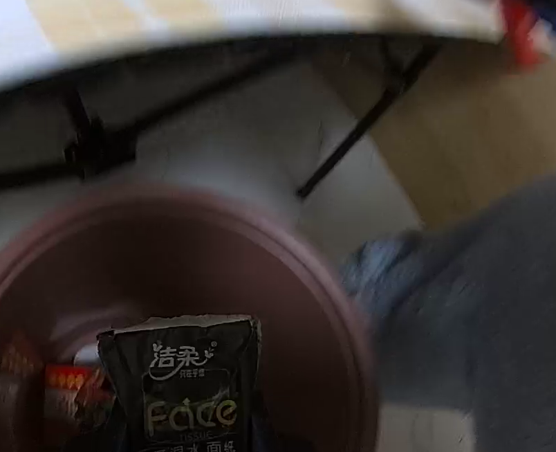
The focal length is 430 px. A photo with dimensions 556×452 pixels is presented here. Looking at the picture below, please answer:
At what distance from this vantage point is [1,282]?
0.620ft

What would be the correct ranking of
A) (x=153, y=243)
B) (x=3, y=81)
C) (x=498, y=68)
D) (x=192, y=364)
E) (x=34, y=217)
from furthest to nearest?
(x=498, y=68) → (x=34, y=217) → (x=153, y=243) → (x=192, y=364) → (x=3, y=81)

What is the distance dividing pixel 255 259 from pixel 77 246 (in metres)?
0.119

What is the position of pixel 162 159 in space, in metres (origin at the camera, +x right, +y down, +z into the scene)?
(-0.183, -0.110, 0.665)

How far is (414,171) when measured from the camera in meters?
0.862

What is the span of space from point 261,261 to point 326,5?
0.187 m

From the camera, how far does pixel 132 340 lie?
0.115 m

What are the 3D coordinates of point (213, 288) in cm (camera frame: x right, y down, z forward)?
(-5.1, 5.0, 33.2)

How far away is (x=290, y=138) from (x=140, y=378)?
2.448 ft

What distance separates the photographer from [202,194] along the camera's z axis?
26.5cm

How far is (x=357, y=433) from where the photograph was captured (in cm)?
25.1

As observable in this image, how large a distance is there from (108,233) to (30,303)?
0.219 ft

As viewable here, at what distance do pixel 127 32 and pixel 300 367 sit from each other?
10.89 inches

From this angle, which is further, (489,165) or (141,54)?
(489,165)

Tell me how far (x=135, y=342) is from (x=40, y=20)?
0.303 feet

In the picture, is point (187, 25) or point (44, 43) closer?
point (44, 43)

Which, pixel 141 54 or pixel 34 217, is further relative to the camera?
pixel 34 217

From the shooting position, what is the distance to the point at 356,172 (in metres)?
0.868

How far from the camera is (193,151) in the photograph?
0.699 meters

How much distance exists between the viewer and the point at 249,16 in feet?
0.378

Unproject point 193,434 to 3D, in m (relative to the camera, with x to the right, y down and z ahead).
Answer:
(-0.022, 0.058, 0.107)

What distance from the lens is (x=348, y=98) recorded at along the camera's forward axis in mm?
929

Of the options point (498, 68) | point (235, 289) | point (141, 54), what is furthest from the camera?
point (498, 68)
